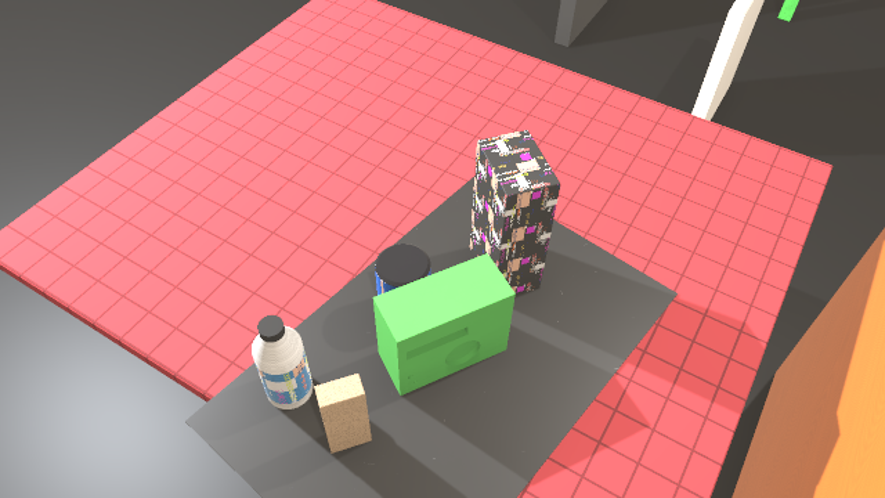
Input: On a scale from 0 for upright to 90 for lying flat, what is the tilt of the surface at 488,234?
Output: About 0 deg
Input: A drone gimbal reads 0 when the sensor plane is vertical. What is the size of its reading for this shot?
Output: About 50 deg
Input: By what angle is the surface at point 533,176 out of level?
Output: About 0 deg
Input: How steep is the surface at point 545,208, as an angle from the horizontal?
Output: About 90 deg
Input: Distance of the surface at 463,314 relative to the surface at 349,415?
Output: About 18.0 centimetres
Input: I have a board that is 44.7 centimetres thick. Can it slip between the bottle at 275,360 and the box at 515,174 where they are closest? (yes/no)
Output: No
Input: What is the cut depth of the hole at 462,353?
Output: About 0.8 centimetres
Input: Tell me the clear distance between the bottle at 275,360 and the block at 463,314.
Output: About 9.7 centimetres
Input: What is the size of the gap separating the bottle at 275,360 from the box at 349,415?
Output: About 5.3 centimetres
